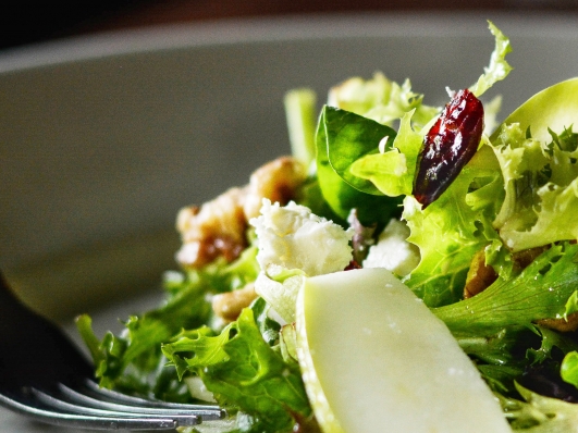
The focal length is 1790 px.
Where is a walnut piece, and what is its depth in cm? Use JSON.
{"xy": [234, 213], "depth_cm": 35.9}
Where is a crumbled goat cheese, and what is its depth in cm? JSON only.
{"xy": [294, 252], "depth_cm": 31.1}
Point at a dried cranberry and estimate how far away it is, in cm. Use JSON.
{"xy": [449, 146], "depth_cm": 30.3}
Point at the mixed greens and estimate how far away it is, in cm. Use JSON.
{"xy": [543, 297], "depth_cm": 30.8}
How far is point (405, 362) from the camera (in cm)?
28.4
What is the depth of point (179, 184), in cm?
41.9
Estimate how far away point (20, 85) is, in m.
0.416
